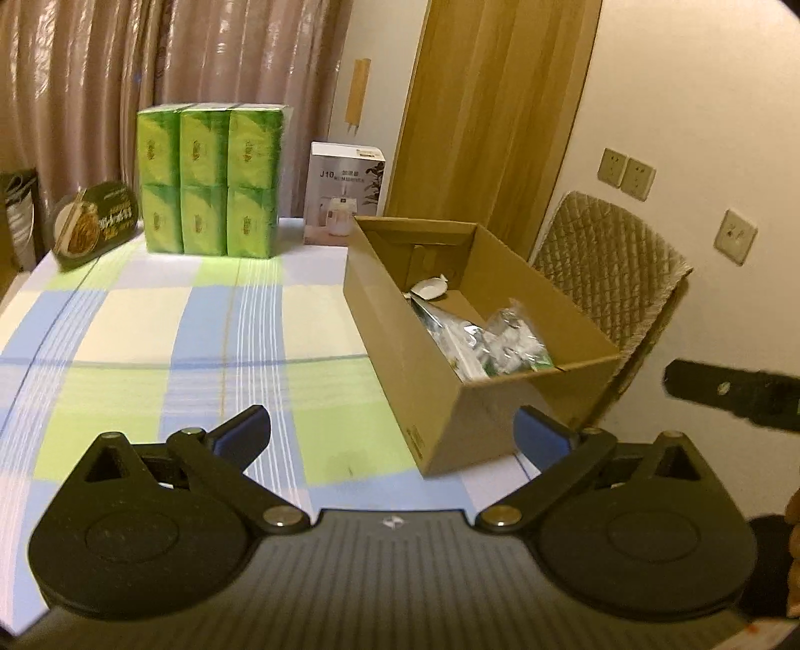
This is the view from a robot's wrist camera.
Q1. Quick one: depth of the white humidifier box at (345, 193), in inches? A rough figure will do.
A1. About 26 in

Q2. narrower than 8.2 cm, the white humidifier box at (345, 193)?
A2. No

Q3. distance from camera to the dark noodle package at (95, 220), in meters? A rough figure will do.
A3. About 0.49 m

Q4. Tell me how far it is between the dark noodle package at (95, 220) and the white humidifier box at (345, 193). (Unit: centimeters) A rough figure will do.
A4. About 48 cm

